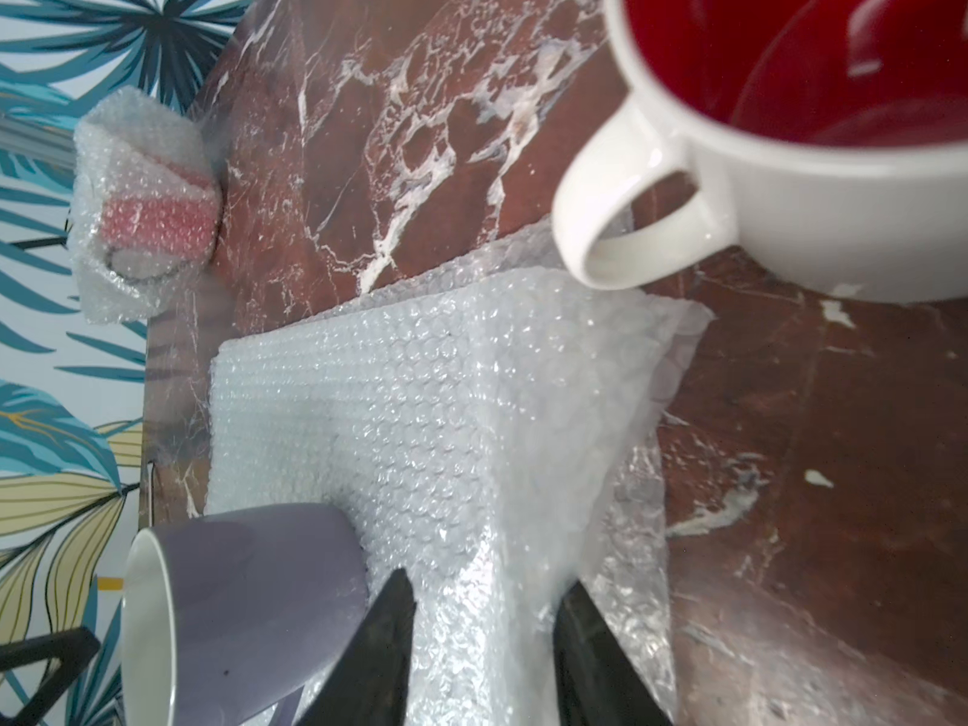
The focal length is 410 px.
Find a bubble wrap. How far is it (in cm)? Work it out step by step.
Location: (144, 205)
Edge pixels: (138, 318), (152, 99)
Span in pixels = sqrt((152 - 138)**2 + (318 - 99)**2) = 219 px
Physical span ~ 20.4 cm
Depth = focal length * physical span / span in pixels = 410 * 20.4 / 219 = 38.2 cm
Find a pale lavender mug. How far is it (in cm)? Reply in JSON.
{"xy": [245, 593], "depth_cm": 17.3}
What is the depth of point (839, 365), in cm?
10.4
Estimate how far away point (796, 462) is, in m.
0.11
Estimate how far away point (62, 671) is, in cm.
20.1
